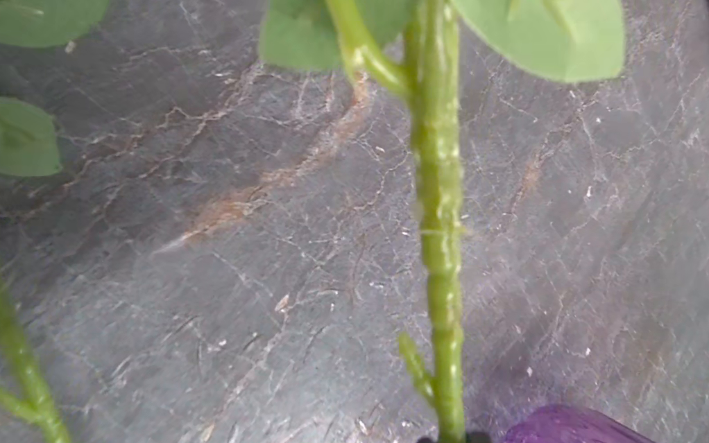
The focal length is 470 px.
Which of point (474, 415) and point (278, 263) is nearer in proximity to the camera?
point (278, 263)

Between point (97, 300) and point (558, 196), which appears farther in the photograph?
point (558, 196)

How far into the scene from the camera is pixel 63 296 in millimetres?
164

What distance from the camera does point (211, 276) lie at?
0.596 feet

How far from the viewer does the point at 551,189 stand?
26.2 cm

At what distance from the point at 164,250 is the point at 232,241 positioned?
21 millimetres

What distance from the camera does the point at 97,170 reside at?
168 millimetres

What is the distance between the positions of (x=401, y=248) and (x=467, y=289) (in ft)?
0.144

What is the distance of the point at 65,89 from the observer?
0.543 ft

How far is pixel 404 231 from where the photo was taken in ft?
0.711

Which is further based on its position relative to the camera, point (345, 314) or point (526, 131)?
point (526, 131)

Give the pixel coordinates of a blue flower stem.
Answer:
(440, 203)

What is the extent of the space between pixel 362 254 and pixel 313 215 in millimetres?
27

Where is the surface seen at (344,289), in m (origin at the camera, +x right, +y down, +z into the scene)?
(-0.002, 0.027, 0.203)

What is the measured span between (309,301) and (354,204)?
0.042 m

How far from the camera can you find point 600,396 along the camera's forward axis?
277 mm

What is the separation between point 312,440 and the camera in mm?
196

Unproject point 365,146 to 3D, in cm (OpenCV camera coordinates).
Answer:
(0.7, -3.2, 20.9)
